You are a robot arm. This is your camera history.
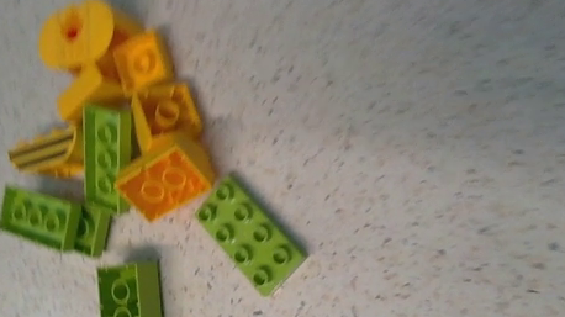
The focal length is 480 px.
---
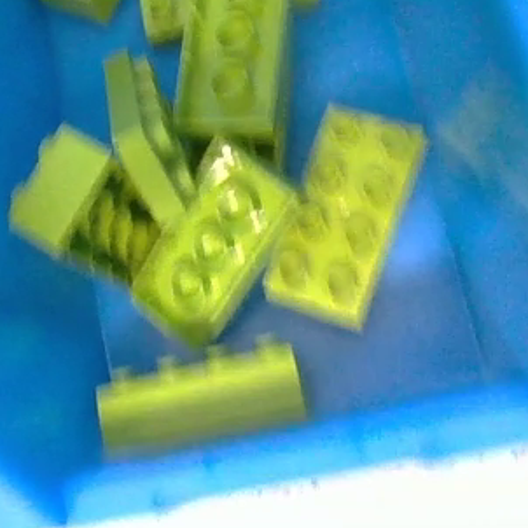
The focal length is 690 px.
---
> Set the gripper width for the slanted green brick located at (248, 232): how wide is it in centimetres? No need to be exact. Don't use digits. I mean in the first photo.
Three centimetres
